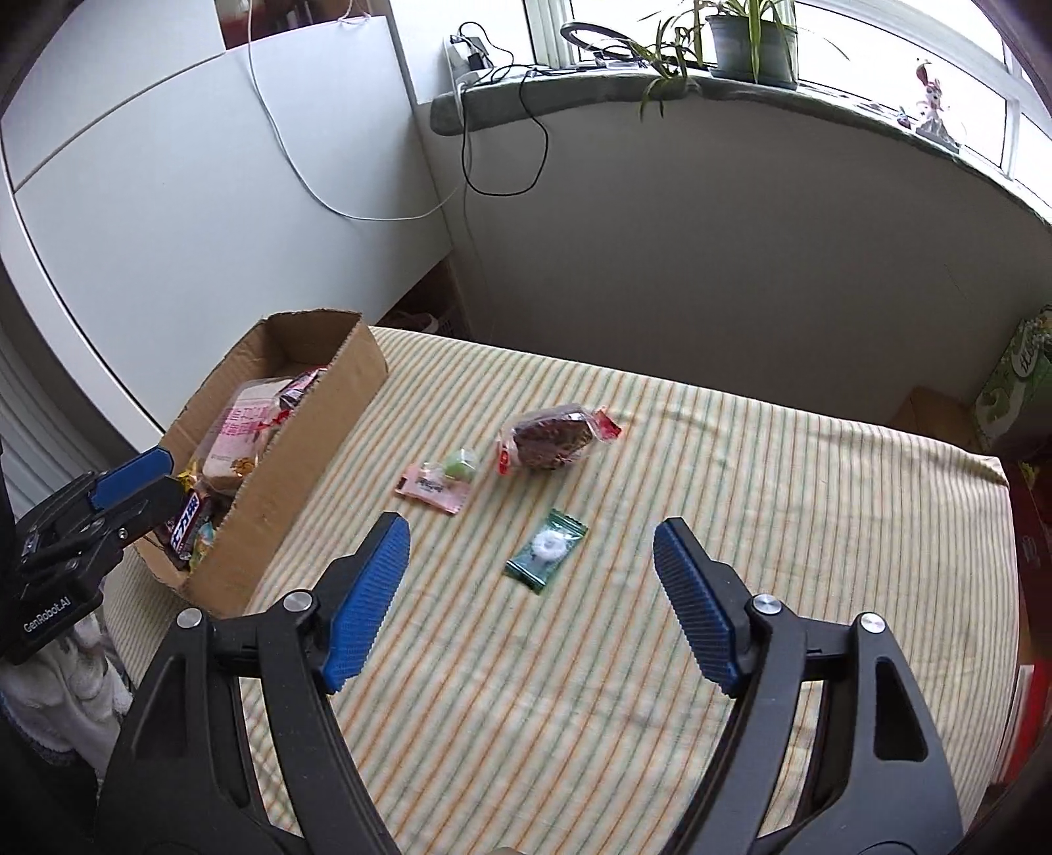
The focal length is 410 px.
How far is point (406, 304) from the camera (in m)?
0.851
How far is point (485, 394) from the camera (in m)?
0.307
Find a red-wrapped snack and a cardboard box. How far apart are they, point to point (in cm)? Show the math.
Red-wrapped snack: at (553, 437), depth ≈ 23.5 cm
Cardboard box: at (290, 342), depth ≈ 36.9 cm
Gap across the image ≈ 27.9 cm
Depth gap = 36.9 - 23.5 = 13.4 cm
Straight-line distance = √(gap across the image² + depth gap²) = √(27.9² + 13.4²) = 31.0 cm
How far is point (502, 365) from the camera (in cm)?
32.5
